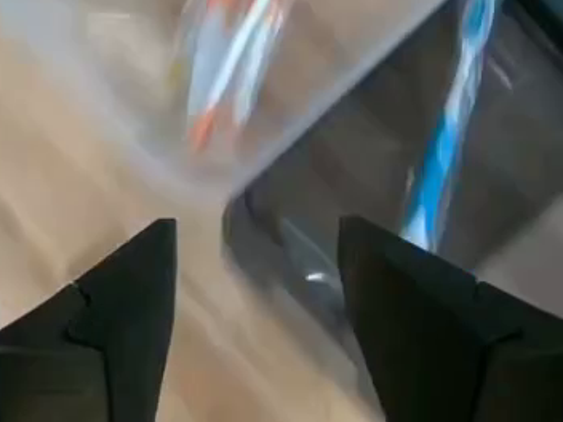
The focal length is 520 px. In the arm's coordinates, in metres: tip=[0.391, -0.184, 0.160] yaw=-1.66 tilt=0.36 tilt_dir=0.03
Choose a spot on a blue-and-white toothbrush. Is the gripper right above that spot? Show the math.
Blue-and-white toothbrush: at (432, 186)
Where the gripper would land: (249, 182)
Error right in the picture: about 0.091 m
Error up in the picture: about -0.001 m
Picture right, in the arm's axes = (cos(yaw), sin(yaw)) = (cos(-1.66), sin(-1.66)) = (-0.089, -0.996)
Picture up, in the arm's axes = (-sin(yaw), cos(yaw)) = (0.996, -0.089)
Move = error right * picture right + error up * picture up = 0.091 * (-0.089, -0.996) + (-0.001) * (0.996, -0.089) = (-0.009, -0.091) m
New position = tip + move = (0.391, -0.184) + (-0.009, -0.091) = (0.382, -0.275) m
Distance to move = sqrt((-0.009)^2 + (-0.091)^2) = 0.091 m
Lined up (within 0.02 m)? 0.091 >= 0.02, so no
